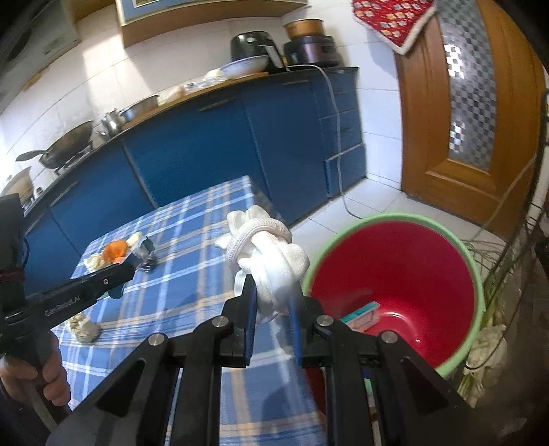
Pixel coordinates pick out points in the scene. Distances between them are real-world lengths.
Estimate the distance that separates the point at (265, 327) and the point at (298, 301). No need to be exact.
Approximately 120 mm
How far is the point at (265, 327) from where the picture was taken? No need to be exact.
Approximately 193 mm
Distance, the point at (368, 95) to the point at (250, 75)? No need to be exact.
Approximately 755 mm
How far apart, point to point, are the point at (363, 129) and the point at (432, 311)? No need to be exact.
Approximately 1215 mm
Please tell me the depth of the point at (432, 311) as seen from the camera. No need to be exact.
Approximately 289 mm
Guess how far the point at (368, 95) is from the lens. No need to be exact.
Approximately 983 mm
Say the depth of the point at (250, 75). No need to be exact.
Approximately 672 mm
